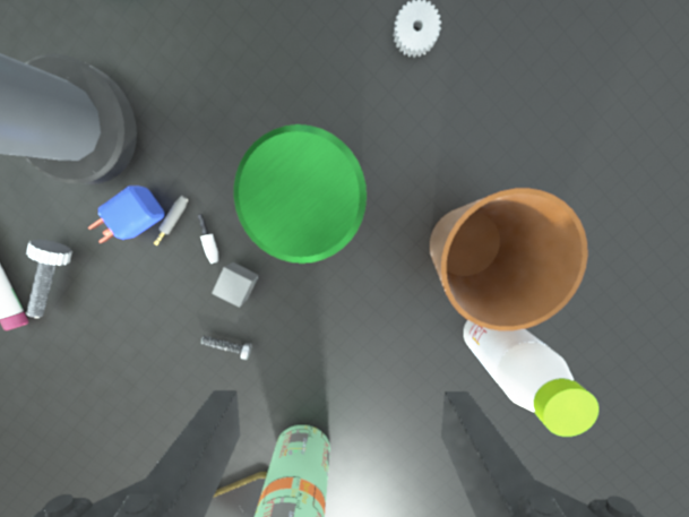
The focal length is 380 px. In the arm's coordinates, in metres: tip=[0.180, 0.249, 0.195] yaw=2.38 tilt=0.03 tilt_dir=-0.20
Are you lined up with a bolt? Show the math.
Bolt: at (229, 346)
Where the gripper would land: (347, 278)
Gap right in the image ≈ -0.105 m
Gap up in the image ≈ -0.061 m
Image right, in the arm's axes = (cos(yaw), sin(yaw)) = (cos(2.38), sin(2.38)) = (-0.724, 0.690)
Image up, in the arm's axes = (-sin(yaw), cos(yaw)) = (-0.690, -0.724)
Move = gap right × image right + gap up × image up = -0.105 × (-0.724, 0.690) + (-0.061) × (-0.690, -0.724) = (0.118, -0.028) m
New position = tip + move = (0.180, 0.249) + (0.118, -0.028) = (0.298, 0.221) m
Distance to move = √(0.118² + (-0.028)²) = 0.121 m
Lined up (within 0.02 m)? 0.121 ≥ 0.02, so no
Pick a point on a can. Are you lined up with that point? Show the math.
Can: at (300, 194)
Where the gripper would land: (347, 278)
Gap right in the image ≈ -0.024 m
Gap up in the image ≈ 0.071 m
Image right, in the arm's axes = (cos(yaw), sin(yaw)) = (cos(2.38), sin(2.38)) = (-0.724, 0.690)
Image up, in the arm's axes = (-sin(yaw), cos(yaw)) = (-0.690, -0.724)
Move = gap right × image right + gap up × image up = -0.024 × (-0.724, 0.690) + 0.071 × (-0.690, -0.724) = (-0.032, -0.068) m
New position = tip + move = (0.180, 0.249) + (-0.032, -0.068) = (0.148, 0.181) m
Distance to move = √((-0.032)² + (-0.068)²) = 0.075 m
Lined up (within 0.02 m)? 0.075 ≥ 0.02, so no
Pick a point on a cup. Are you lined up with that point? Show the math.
Cup: at (510, 258)
Where the gripper would land: (347, 278)
Gap right in the image ≈ 0.129 m
Gap up in the image ≈ 0.024 m
Image right, in the arm's axes = (cos(yaw), sin(yaw)) = (cos(2.38), sin(2.38)) = (-0.724, 0.690)
Image up, in the arm's axes = (-sin(yaw), cos(yaw)) = (-0.690, -0.724)
Move = gap right × image right + gap up × image up = 0.129 × (-0.724, 0.690) + 0.024 × (-0.690, -0.724) = (-0.110, 0.072) m
New position = tip + move = (0.180, 0.249) + (-0.110, 0.072) = (0.070, 0.321) m
Distance to move = √((-0.110)² + 0.072²) = 0.131 m
Lined up (within 0.02 m)? 0.131 ≥ 0.02, so no
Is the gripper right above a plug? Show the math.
Plug: at (208, 241)
Where the gripper would land: (347, 278)
Gap right in the image ≈ -0.115 m
Gap up in the image ≈ 0.032 m
Image right, in the arm's axes = (cos(yaw), sin(yaw)) = (cos(2.38), sin(2.38)) = (-0.724, 0.690)
Image up, in the arm's axes = (-sin(yaw), cos(yaw)) = (-0.690, -0.724)
Move = gap right × image right + gap up × image up = -0.115 × (-0.724, 0.690) + 0.032 × (-0.690, -0.724) = (0.061, -0.103) m
New position = tip + move = (0.180, 0.249) + (0.061, -0.103) = (0.241, 0.146) m
Distance to move = √(0.061² + (-0.103)²) = 0.120 m
Lined up (within 0.02 m)? 0.120 ≥ 0.02, so no
